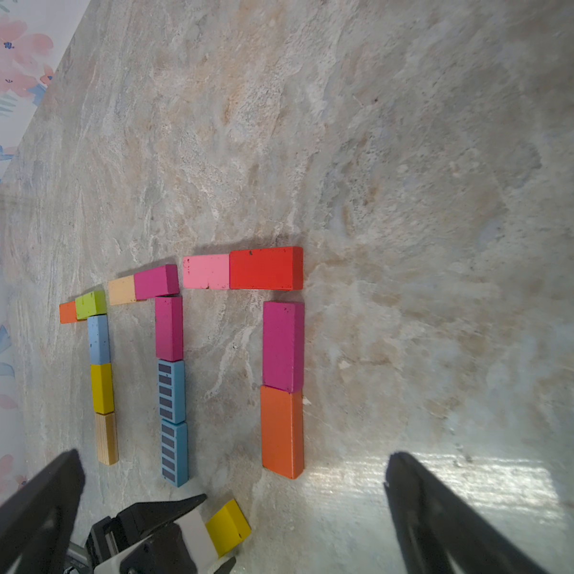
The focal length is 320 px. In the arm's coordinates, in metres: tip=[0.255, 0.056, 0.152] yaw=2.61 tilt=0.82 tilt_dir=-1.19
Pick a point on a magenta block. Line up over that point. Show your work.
Magenta block: at (169, 305)
Spot straight below the gripper: (390, 372)
Gap right in the picture ≈ -0.208 m
Gap up in the picture ≈ 0.032 m
Picture right, in the arm's axes = (cos(yaw), sin(yaw)) = (cos(2.61), sin(2.61)) = (-0.862, 0.507)
Picture up, in the arm's axes = (-sin(yaw), cos(yaw)) = (-0.507, -0.862)
Move = gap right × picture right + gap up × picture up = -0.208 × (-0.862, 0.507) + 0.032 × (-0.507, -0.862) = (0.163, -0.133) m
Goal = tip + move = (0.255, 0.056) + (0.163, -0.133) = (0.418, -0.077) m
Length of the move = √(0.163² + (-0.133)²) = 0.210 m
Lined up to begin with (within 0.02 m)? 0.210 ≥ 0.02, so no
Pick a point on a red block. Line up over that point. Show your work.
Red block: at (258, 268)
Spot straight below the gripper: (390, 372)
Gap right in the picture ≈ -0.094 m
Gap up in the picture ≈ 0.064 m
Picture right, in the arm's axes = (cos(yaw), sin(yaw)) = (cos(2.61), sin(2.61)) = (-0.862, 0.507)
Picture up, in the arm's axes = (-sin(yaw), cos(yaw)) = (-0.507, -0.862)
Move = gap right × picture right + gap up × picture up = -0.094 × (-0.862, 0.507) + 0.064 × (-0.507, -0.862) = (0.049, -0.103) m
Goal = tip + move = (0.255, 0.056) + (0.049, -0.103) = (0.304, -0.047) m
Length of the move = √(0.049² + (-0.103)²) = 0.114 m
Lined up to begin with (within 0.02 m)? 0.114 ≥ 0.02, so no
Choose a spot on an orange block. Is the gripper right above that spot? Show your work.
Orange block: at (281, 405)
Spot straight below the gripper: (390, 372)
Gap right in the picture ≈ -0.074 m
Gap up in the picture ≈ -0.033 m
Picture right, in the arm's axes = (cos(yaw), sin(yaw)) = (cos(2.61), sin(2.61)) = (-0.862, 0.507)
Picture up, in the arm's axes = (-sin(yaw), cos(yaw)) = (-0.507, -0.862)
Move = gap right × picture right + gap up × picture up = -0.074 × (-0.862, 0.507) + (-0.033) × (-0.507, -0.862) = (0.081, -0.009) m
Goal = tip + move = (0.255, 0.056) + (0.081, -0.009) = (0.336, 0.047) m
Length of the move = √(0.081² + (-0.009)²) = 0.081 m
Lined up (within 0.02 m)? 0.081 ≥ 0.02, so no
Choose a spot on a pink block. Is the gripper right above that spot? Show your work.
Pink block: at (283, 315)
Spot straight below the gripper: (390, 372)
Gap right in the picture ≈ -0.072 m
Gap up in the picture ≈ 0.031 m
Picture right, in the arm's axes = (cos(yaw), sin(yaw)) = (cos(2.61), sin(2.61)) = (-0.862, 0.507)
Picture up, in the arm's axes = (-sin(yaw), cos(yaw)) = (-0.507, -0.862)
Move = gap right × picture right + gap up × picture up = -0.072 × (-0.862, 0.507) + 0.031 × (-0.507, -0.862) = (0.046, -0.063) m
Goal = tip + move = (0.255, 0.056) + (0.046, -0.063) = (0.301, -0.007) m
Length of the move = √(0.046² + (-0.063)²) = 0.078 m
Lined up (within 0.02 m)? 0.078 ≥ 0.02, so no
